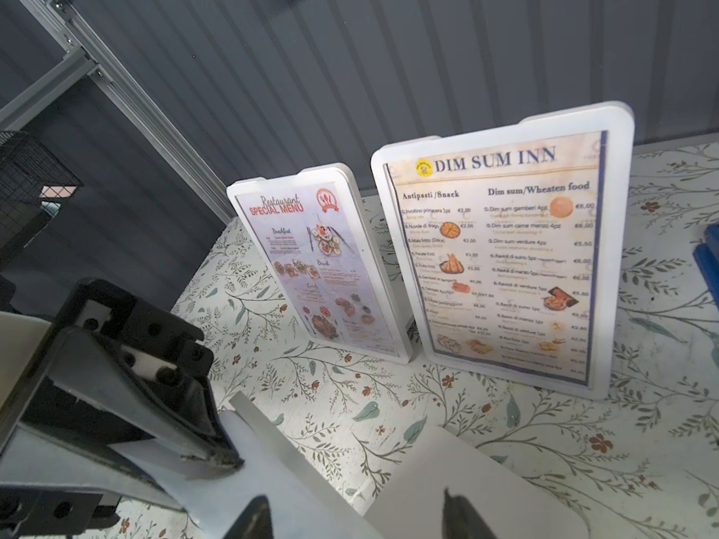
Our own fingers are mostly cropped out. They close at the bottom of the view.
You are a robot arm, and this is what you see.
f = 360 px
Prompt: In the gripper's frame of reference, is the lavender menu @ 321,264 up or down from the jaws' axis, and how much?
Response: 38 millimetres down

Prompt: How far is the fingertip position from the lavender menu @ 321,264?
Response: 303 millimetres

